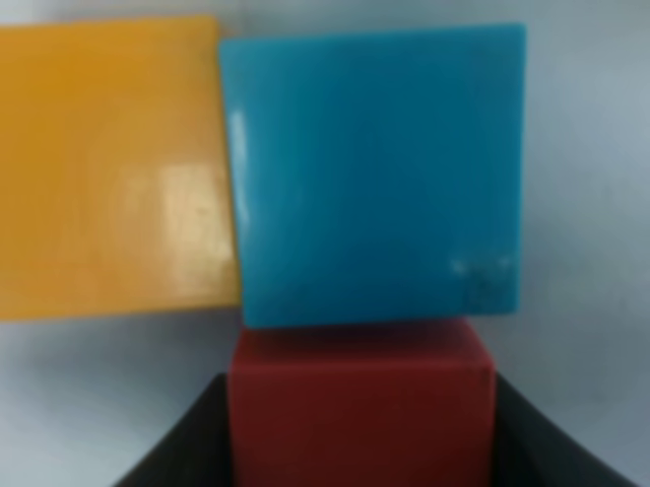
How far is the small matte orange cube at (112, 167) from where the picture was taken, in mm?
98
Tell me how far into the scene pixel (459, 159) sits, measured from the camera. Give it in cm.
9.2
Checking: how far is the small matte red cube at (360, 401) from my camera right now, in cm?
10.2
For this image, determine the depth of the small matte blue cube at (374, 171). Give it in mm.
93
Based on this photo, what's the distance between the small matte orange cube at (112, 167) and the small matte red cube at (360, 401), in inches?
2.1
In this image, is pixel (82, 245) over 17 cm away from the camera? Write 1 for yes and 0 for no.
0
